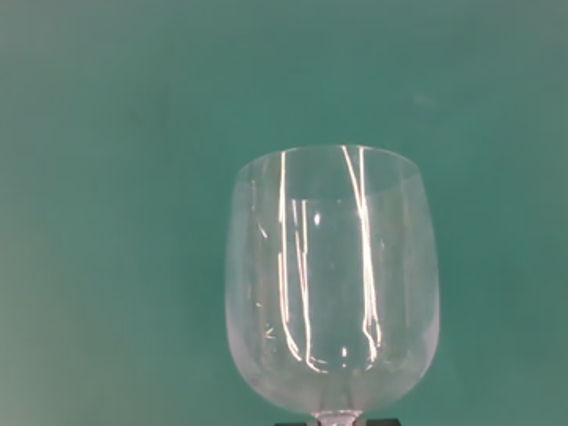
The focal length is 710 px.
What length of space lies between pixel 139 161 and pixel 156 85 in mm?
45

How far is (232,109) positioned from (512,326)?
0.198 meters

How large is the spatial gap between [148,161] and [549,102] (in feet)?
0.749

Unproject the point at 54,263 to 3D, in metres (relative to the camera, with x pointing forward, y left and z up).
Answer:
(0.414, 0.129, -0.029)

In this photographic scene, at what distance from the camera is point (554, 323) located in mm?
371

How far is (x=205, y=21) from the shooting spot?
1.388 ft

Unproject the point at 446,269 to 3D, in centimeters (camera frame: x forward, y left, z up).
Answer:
(38.3, -8.9, -3.1)

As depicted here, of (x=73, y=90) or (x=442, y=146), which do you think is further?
(x=73, y=90)

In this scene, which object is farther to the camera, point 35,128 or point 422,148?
point 35,128

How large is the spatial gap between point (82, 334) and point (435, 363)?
0.196m

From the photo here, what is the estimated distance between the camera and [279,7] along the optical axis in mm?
418

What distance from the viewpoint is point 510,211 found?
383 mm

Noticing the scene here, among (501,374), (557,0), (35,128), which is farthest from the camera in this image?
(35,128)

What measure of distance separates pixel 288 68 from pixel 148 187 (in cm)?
10.5

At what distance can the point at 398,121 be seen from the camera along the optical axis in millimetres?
399

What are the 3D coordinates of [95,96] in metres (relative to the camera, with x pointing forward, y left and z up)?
(0.425, 0.108, 0.067)

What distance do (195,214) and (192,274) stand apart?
0.111 feet

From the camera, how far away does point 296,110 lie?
408 mm

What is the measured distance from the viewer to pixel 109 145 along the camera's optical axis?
0.420 metres

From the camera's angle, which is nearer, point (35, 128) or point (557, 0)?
point (557, 0)

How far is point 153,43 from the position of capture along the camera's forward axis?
425mm

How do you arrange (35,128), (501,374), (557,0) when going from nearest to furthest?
(501,374)
(557,0)
(35,128)

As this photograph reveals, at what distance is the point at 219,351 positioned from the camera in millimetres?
393
